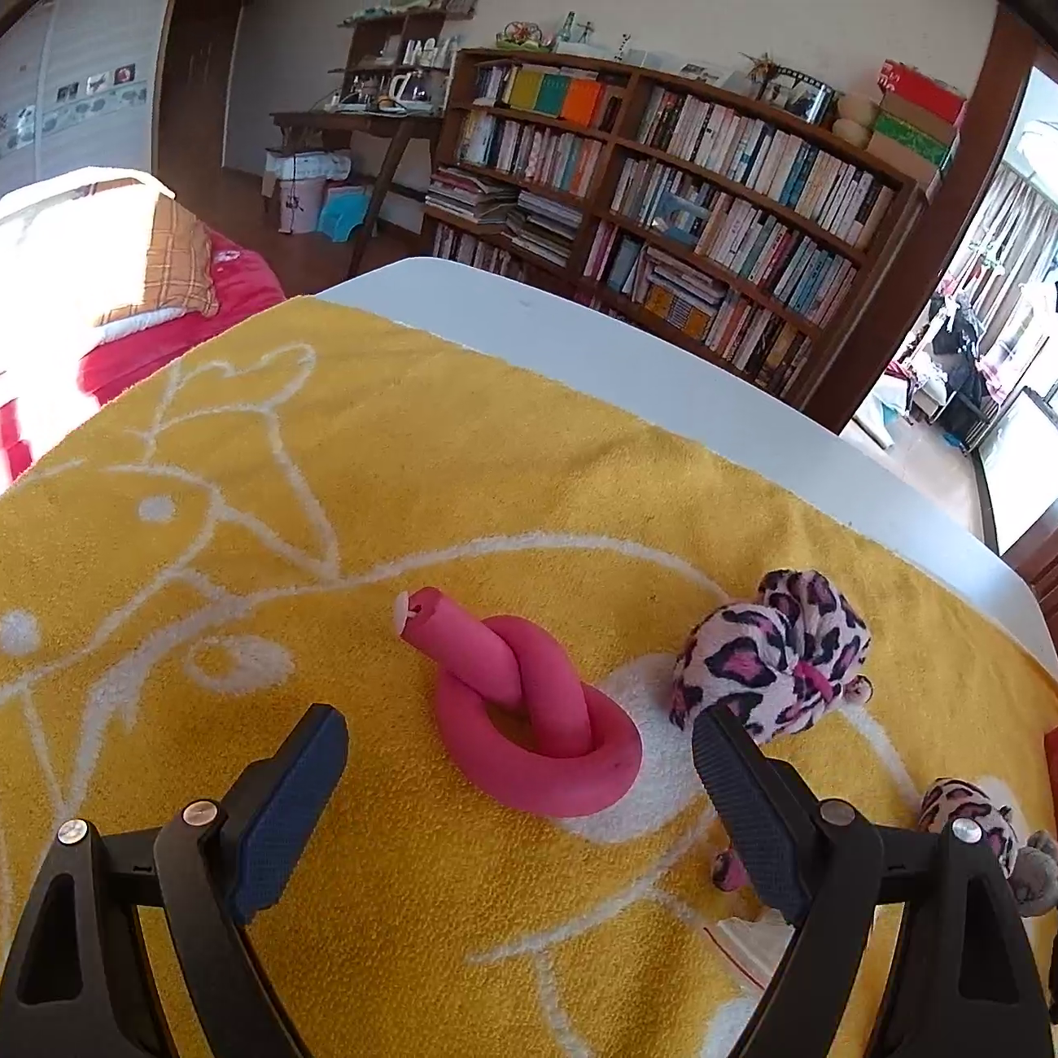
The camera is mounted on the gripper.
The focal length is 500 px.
Query: In a mirrored, selfie-style preview of this shot, which way from the knotted pink foam tube located at 509,662 is the bookcase located at 689,211: left or right?
Result: left
Query: To put the knotted pink foam tube located at 509,662 on the opposite side of the bookcase located at 689,211 in the camera's view, should it be moved right or left?
Result: right
Query: If something struck the yellow towel located at 196,570 on its left as seen in the photo, would the yellow towel located at 196,570 move toward the middle or the edge of the frame?
Result: the middle
